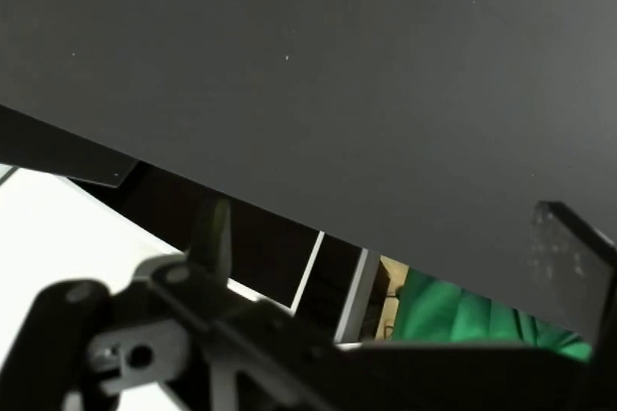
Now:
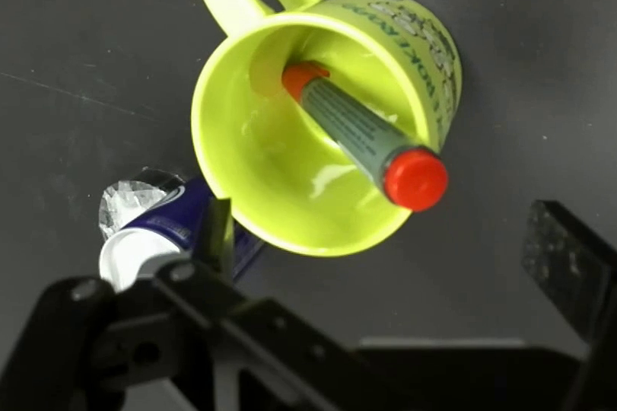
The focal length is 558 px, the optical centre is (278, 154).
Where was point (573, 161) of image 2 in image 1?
out of view
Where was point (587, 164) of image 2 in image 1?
out of view
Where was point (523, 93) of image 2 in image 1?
out of view
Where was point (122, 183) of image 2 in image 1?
out of view
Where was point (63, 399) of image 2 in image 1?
on the gripper
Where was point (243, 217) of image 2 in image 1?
out of view
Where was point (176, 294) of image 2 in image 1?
on the gripper
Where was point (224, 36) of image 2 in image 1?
out of view
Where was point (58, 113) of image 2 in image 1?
out of view
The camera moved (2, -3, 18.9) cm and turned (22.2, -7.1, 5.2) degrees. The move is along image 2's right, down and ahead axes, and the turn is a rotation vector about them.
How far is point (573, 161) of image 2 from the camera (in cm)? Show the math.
Same point in image 1: out of view, so can't triangulate
Estimated depth ≈ 24.5 cm
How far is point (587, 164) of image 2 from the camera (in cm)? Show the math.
Same point in image 1: out of view, so can't triangulate
Estimated depth ≈ 24.3 cm
